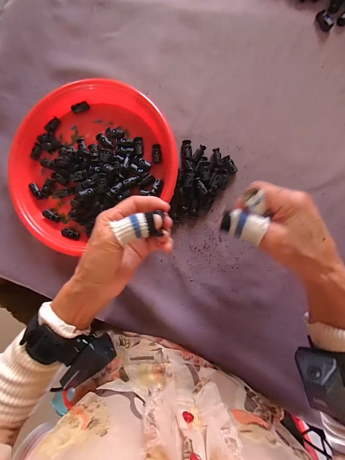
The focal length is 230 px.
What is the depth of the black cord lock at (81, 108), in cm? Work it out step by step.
Endpoints: (71, 110), (89, 105)
Real span ≈ 3.1 cm
Span in pixels = √((89 - 71)² + (110 - 105)²) = 19 px
Depth = focal length × real span / span in pixels = 230 × 3.1 / 19 = 37.5 cm
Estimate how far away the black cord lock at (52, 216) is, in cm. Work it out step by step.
Endpoints: (42, 211), (61, 220)
Real span ≈ 3.2 cm
Span in pixels = √((61 - 42)² + (220 - 211)²) = 21 px
Depth = focal length × real span / span in pixels = 230 × 3.2 / 21 = 35.0 cm
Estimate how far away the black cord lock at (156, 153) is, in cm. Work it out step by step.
Endpoints: (156, 143), (157, 163)
Real span ≈ 3.0 cm
Span in pixels = √((157 - 156)² + (163 - 143)²) = 20 px
Depth = focal length × real span / span in pixels = 230 × 3.0 / 20 = 34.5 cm
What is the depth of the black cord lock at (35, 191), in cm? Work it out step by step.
Endpoints: (29, 183), (41, 199)
Real span ≈ 3.2 cm
Span in pixels = √((41 - 29)² + (199 - 183)²) = 20 px
Depth = focal length × real span / span in pixels = 230 × 3.2 / 20 = 36.8 cm
